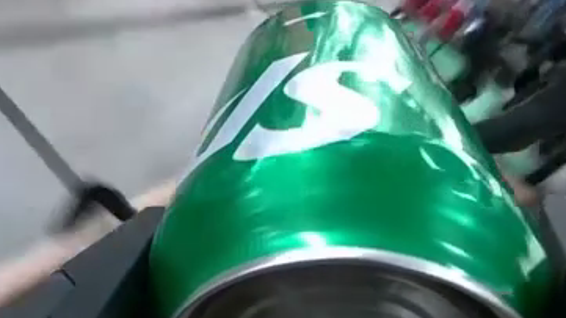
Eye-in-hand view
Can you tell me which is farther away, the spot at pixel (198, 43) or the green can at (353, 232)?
the spot at pixel (198, 43)

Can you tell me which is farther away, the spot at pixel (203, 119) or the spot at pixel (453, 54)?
the spot at pixel (203, 119)

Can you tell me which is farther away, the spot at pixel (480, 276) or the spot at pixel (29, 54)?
the spot at pixel (29, 54)

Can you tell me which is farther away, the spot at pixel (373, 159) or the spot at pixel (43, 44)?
the spot at pixel (43, 44)

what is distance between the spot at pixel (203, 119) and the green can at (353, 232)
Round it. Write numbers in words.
two hundred forty-two centimetres

